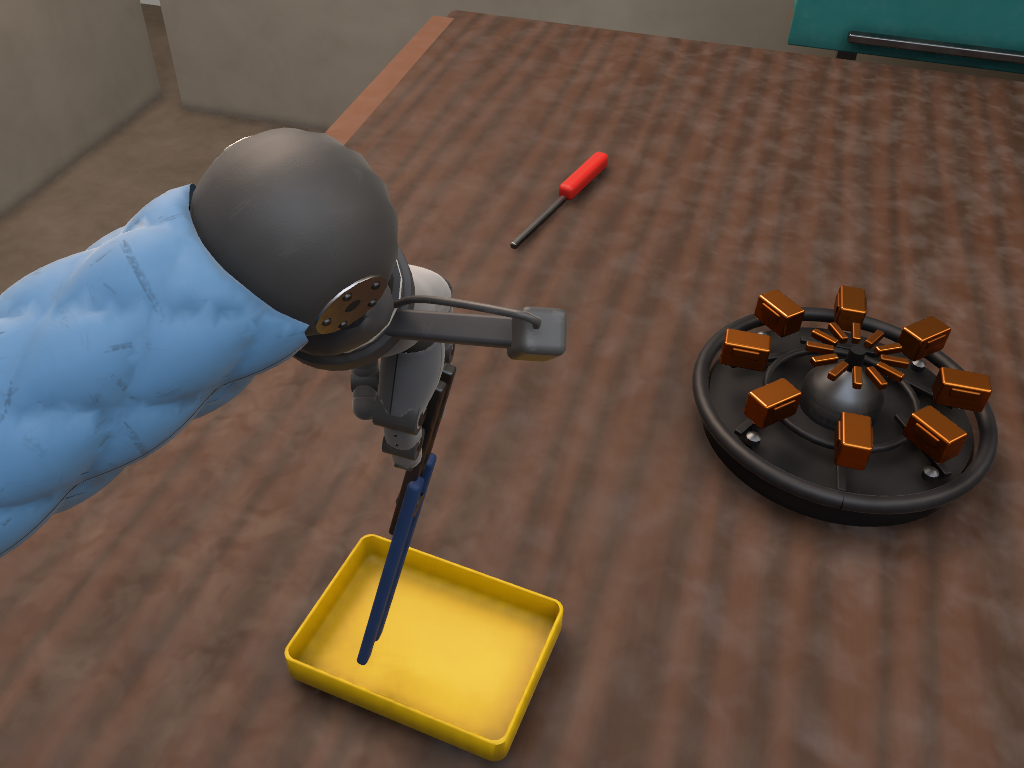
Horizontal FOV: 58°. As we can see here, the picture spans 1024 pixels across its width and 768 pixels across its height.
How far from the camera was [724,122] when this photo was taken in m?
1.43

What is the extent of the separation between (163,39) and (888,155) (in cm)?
300.4

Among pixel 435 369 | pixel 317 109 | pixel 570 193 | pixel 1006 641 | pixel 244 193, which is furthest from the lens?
pixel 317 109

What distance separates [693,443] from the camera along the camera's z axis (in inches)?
35.44

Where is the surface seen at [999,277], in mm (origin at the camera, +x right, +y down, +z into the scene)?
(604, -132, 1133)

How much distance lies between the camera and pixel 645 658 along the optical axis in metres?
0.72

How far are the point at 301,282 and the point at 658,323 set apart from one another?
2.574 ft

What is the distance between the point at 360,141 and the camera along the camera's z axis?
4.430 feet

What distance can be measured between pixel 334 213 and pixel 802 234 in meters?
1.01

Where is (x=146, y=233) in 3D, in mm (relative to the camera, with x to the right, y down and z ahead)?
(-115, -47, 288)

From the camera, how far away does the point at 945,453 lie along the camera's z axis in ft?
2.60

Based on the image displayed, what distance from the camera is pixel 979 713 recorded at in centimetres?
69.3

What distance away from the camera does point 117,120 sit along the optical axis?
9.589ft

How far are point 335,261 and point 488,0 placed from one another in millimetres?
2486

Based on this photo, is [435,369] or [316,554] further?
[316,554]

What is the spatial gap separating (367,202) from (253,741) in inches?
19.58

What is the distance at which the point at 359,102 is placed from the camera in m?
1.45

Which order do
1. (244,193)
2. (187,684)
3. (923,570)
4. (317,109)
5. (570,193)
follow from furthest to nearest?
(317,109) > (570,193) > (923,570) > (187,684) > (244,193)

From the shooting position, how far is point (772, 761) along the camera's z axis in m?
0.66

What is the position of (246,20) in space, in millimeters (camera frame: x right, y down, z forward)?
(-809, -1107, 2788)

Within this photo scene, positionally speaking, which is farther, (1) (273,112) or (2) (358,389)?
(1) (273,112)

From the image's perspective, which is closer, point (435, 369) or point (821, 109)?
point (435, 369)

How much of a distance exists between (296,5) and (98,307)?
272.1cm
